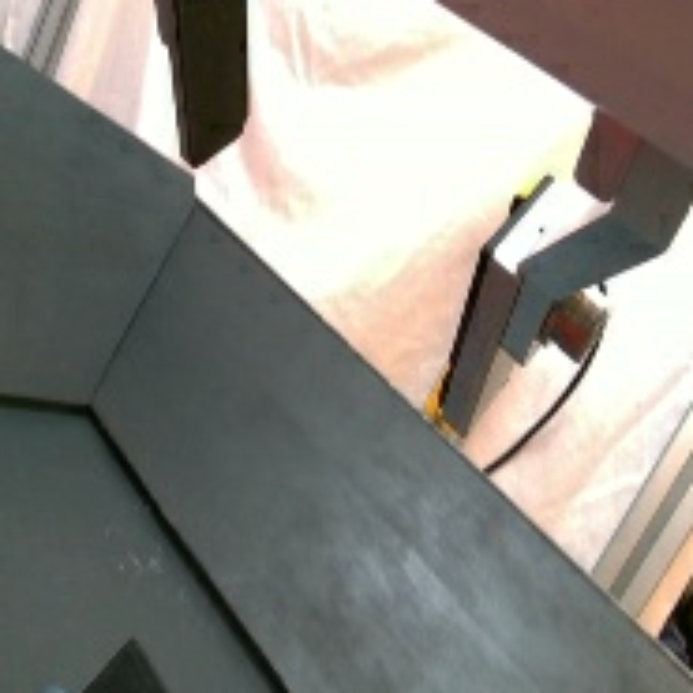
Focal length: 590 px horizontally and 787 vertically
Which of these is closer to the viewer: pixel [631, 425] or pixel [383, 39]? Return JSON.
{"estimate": "pixel [631, 425]"}
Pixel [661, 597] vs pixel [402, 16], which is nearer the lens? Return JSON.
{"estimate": "pixel [661, 597]"}
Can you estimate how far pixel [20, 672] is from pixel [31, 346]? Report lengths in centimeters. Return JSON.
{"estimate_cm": 21.8}
